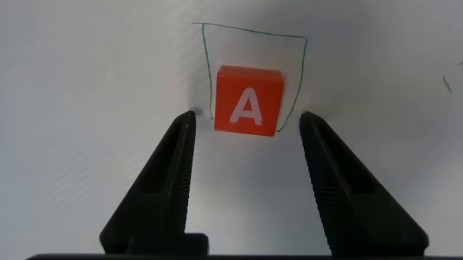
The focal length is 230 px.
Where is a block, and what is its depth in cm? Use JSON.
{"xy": [248, 100], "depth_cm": 10.5}
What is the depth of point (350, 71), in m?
0.110
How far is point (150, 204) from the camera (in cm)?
7.7
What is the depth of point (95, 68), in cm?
12.0
